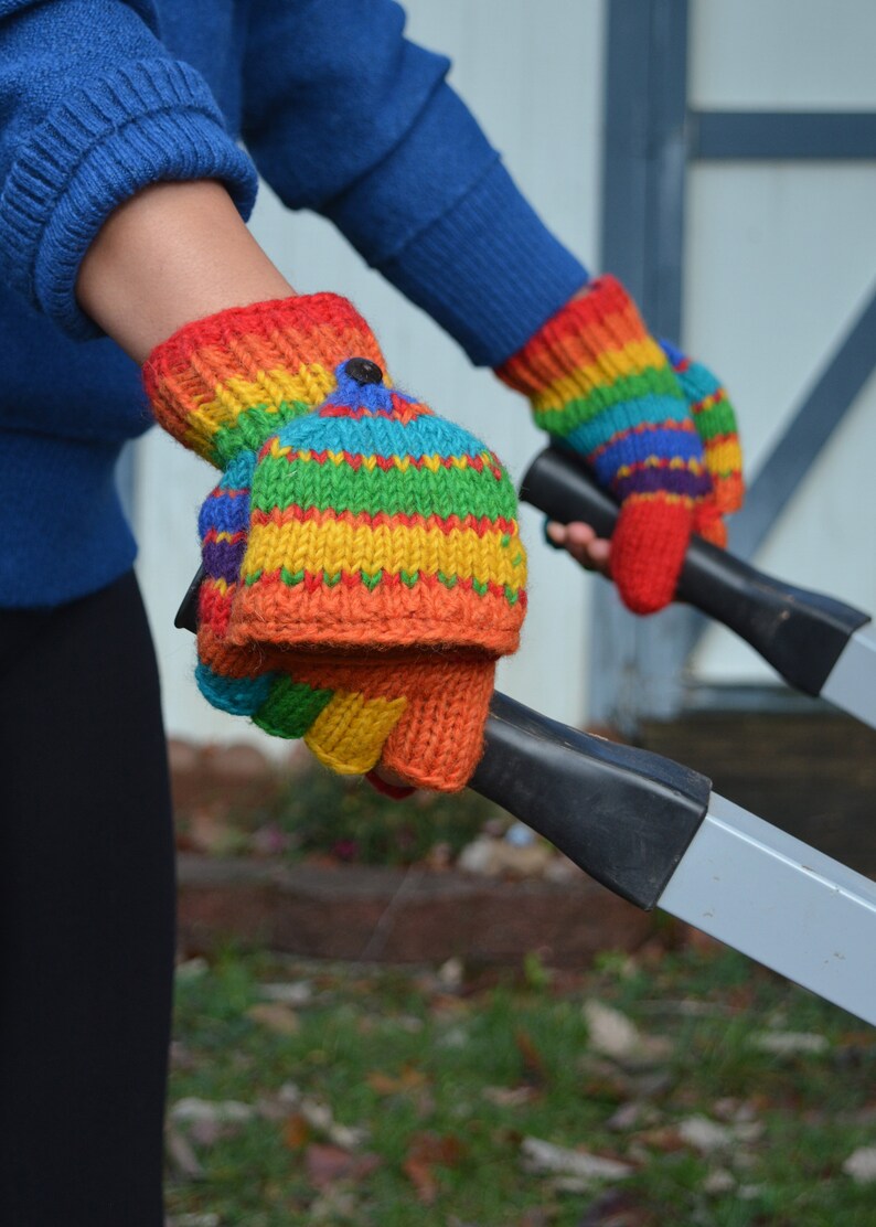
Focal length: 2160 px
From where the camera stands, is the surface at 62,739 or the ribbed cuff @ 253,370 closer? The ribbed cuff @ 253,370
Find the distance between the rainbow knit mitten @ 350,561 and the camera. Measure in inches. 30.1in
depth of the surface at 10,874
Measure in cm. 102.2cm
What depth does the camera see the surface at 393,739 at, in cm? 82.7cm
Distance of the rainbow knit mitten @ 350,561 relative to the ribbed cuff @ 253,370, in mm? 87mm
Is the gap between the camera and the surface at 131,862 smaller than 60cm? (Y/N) N
